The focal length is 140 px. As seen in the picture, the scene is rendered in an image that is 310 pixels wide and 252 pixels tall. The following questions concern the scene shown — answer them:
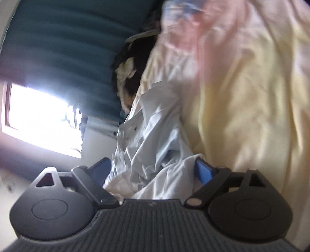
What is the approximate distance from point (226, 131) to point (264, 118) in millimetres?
54

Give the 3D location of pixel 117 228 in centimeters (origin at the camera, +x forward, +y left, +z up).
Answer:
(4.1, 1.2, -3.7)

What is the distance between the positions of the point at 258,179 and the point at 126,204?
7.6 centimetres

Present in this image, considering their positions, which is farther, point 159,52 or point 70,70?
point 70,70

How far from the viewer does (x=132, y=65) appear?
1094 millimetres

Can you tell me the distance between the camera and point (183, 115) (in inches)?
10.86

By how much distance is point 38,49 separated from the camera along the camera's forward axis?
1078 millimetres

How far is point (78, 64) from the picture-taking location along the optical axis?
1317 mm

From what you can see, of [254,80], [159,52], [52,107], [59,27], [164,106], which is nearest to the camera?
[254,80]

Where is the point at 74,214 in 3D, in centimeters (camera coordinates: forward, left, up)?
(4.4, 3.1, -3.6)

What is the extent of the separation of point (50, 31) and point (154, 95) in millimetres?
1666

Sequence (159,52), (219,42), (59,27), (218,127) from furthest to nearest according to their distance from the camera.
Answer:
1. (59,27)
2. (159,52)
3. (219,42)
4. (218,127)

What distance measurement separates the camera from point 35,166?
5.195 feet

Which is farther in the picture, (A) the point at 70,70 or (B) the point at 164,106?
(A) the point at 70,70

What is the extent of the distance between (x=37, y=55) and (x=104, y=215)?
1.839m

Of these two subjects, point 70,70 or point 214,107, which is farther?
point 70,70

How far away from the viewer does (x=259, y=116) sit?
0.410 feet

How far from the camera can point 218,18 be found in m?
0.218

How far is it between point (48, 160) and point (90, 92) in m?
1.219

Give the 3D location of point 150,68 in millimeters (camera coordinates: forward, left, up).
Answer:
(491, 3, 204)

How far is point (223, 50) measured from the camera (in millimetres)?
200

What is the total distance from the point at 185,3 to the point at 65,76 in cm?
145.4

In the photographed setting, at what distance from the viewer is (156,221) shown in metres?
0.046
